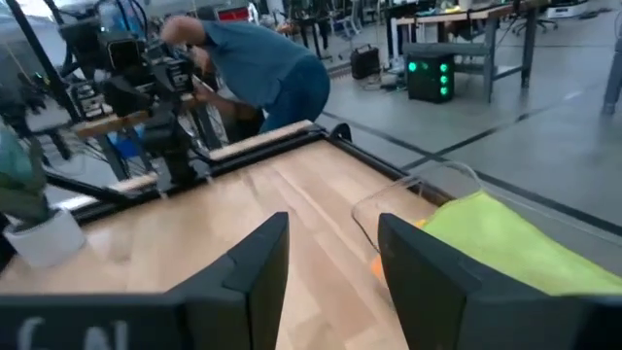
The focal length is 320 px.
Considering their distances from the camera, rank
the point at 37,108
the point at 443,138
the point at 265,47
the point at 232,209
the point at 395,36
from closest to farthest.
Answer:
1. the point at 232,209
2. the point at 265,47
3. the point at 37,108
4. the point at 443,138
5. the point at 395,36

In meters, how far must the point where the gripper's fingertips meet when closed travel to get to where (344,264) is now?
0.339

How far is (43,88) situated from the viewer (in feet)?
6.805

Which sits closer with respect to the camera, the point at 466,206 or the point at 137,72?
the point at 466,206

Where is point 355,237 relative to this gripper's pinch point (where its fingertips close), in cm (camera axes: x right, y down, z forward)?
(5.6, 7.4, 36.7)

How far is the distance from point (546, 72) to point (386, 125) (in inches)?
80.87

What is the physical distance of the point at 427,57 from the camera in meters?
3.360

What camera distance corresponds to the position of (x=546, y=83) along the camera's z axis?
10.878ft

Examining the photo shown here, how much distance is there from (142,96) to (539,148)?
264.8cm

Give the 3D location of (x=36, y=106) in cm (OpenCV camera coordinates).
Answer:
(-177.9, -45.1, 202.4)

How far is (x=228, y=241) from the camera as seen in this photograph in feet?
1.741

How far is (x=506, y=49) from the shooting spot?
3.863m

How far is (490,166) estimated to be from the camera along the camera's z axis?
2.212 meters

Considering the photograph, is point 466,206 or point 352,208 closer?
point 466,206

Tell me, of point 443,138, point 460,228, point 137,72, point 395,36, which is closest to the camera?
point 460,228

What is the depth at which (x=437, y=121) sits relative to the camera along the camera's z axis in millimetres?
3084

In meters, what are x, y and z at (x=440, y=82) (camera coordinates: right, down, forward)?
(1.390, -1.006, 3.371)

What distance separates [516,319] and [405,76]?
4.074 meters

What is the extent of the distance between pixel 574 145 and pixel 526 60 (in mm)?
1578

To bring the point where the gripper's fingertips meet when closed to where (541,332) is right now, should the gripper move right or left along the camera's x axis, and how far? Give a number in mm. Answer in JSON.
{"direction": "right", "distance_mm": 19}

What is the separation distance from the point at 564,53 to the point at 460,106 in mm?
1835

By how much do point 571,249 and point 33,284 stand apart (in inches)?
76.04

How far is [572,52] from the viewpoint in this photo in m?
3.851

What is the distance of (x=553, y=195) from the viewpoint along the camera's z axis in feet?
5.970

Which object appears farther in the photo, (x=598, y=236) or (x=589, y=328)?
(x=598, y=236)

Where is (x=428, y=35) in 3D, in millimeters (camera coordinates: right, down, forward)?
(1372, -1647, 3681)

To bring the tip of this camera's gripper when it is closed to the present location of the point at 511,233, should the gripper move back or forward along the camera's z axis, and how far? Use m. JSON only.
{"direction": "forward", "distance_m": 0.200}
